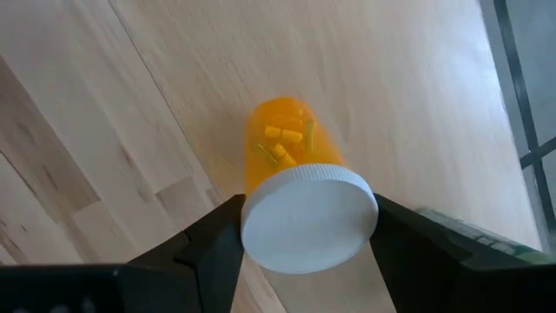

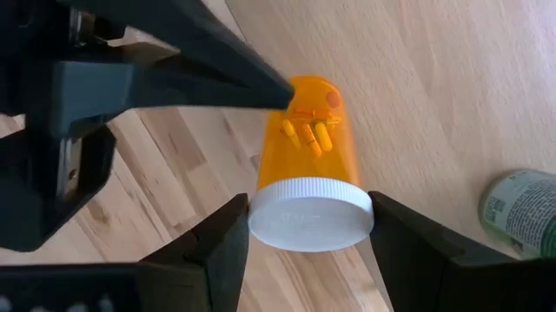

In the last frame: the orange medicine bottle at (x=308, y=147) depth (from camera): 10.7 cm
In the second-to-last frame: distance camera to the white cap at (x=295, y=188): 8.1 cm
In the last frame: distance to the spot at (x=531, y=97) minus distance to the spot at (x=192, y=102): 6.4 cm
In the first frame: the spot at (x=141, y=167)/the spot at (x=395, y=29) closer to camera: the spot at (x=395, y=29)
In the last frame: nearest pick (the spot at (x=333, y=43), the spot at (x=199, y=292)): the spot at (x=199, y=292)
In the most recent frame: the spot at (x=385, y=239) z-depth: 8.5 cm
